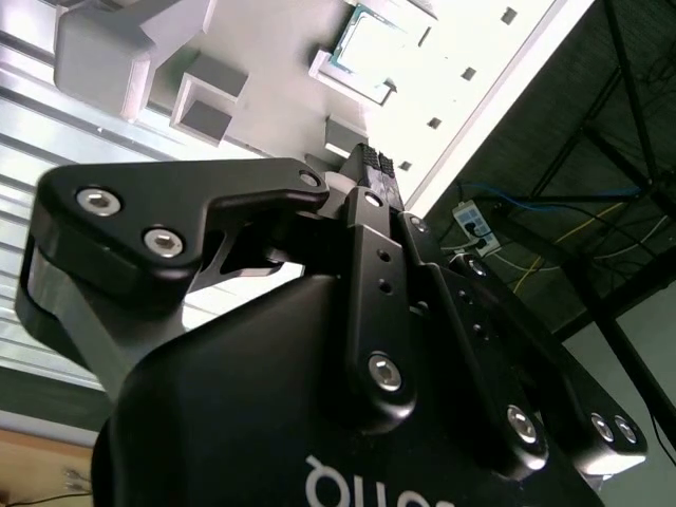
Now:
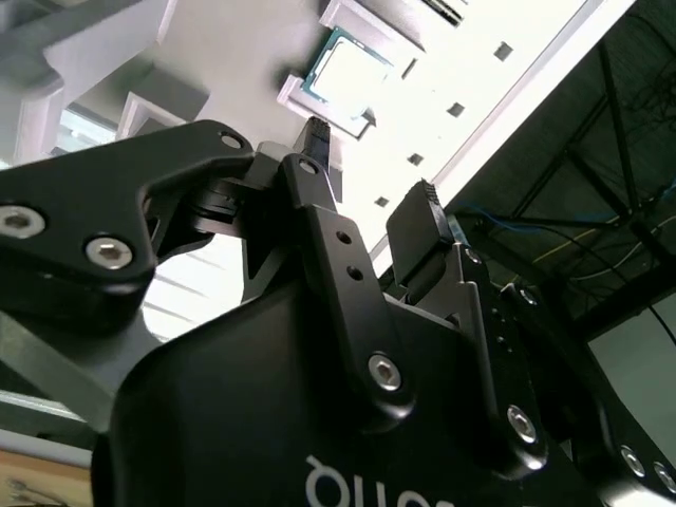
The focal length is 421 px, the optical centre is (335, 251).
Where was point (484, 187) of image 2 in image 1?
[501, 170]
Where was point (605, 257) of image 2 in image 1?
[631, 232]
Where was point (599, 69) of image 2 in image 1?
[610, 42]
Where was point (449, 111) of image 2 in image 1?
[462, 76]
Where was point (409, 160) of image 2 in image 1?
[428, 124]
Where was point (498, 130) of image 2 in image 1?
[508, 89]
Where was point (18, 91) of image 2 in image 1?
[129, 52]
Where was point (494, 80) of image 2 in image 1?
[502, 43]
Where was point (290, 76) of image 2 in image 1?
[320, 51]
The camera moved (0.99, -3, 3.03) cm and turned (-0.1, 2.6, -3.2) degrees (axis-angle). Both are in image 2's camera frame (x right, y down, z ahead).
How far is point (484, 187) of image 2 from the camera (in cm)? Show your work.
In image 1: (501, 170)
Lens distortion: small
Without the rotation = (501, 170) rotated by (0.1, -2.6, 3.2) degrees = (484, 179)
Disparity in y = 179 - 187 = -8 px, too small to triangulate
Depth by eye ≈ 124.6 cm
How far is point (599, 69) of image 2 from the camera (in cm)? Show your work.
In image 1: (610, 42)
Lens distortion: small
Without the rotation = (610, 42) rotated by (0.1, -2.6, 3.2) degrees = (595, 62)
Disparity in y = 62 - 69 = -7 px, too small to triangulate
Depth by eye ≈ 102.2 cm
